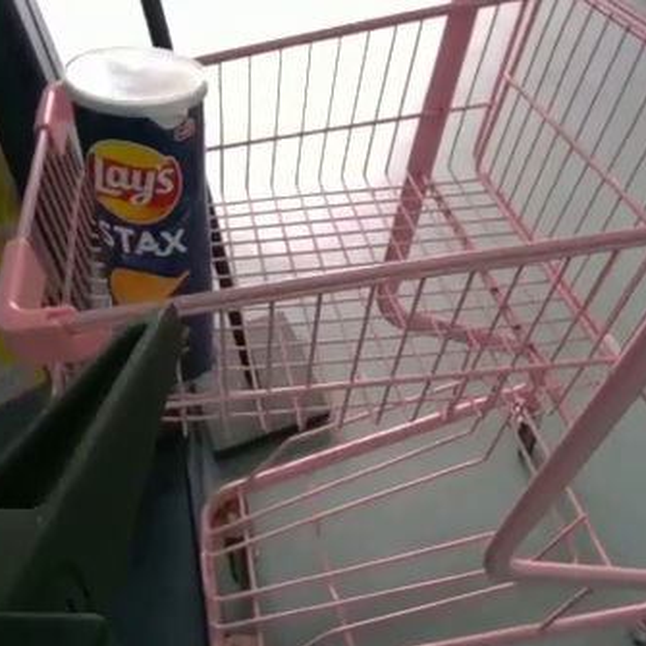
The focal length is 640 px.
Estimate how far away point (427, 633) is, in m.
0.883
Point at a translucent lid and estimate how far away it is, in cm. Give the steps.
Position in the image: (128, 80)
Endpoints: (66, 81), (205, 81)
Size in pixels = 205 − 66 = 139 px
Physical size ≈ 6.3 cm
Depth = focal length × physical size / size in pixels = 640 × 6.3 / 139 = 29.0 cm
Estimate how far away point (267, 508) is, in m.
1.000
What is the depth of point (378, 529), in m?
1.007
